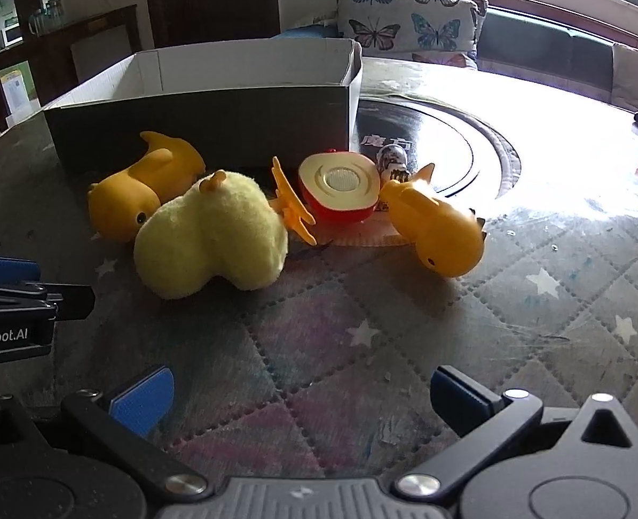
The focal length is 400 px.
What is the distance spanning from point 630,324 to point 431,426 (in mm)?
147

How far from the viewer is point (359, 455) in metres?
0.142

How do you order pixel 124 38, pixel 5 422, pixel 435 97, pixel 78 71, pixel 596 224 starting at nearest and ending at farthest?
1. pixel 5 422
2. pixel 596 224
3. pixel 435 97
4. pixel 124 38
5. pixel 78 71

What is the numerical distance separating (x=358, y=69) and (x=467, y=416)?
294 millimetres

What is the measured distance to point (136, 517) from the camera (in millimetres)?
43

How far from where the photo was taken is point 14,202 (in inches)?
11.99

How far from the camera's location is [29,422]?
0.060 metres

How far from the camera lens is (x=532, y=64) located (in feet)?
5.004

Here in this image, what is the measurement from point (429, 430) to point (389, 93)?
419mm

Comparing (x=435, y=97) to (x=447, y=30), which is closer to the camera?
(x=435, y=97)

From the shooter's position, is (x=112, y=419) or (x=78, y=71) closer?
(x=112, y=419)

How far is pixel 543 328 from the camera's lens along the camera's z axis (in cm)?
18.5

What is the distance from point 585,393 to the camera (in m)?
0.153

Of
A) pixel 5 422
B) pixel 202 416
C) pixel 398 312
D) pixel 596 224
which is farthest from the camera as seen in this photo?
pixel 596 224

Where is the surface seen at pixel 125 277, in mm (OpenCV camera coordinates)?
(-117, 10, 222)

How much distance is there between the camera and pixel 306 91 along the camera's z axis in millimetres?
264

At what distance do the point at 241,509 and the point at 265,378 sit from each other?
124mm

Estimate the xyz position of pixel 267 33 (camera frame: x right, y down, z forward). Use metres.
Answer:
(-0.290, -1.334, 2.060)

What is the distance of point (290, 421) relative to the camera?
15.5 centimetres

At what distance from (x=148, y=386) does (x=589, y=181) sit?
1.252 ft

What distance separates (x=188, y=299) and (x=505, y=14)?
1964mm

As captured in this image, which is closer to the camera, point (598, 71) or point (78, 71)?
point (598, 71)

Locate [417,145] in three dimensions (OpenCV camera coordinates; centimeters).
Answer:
(9.2, -10.6, 35.4)
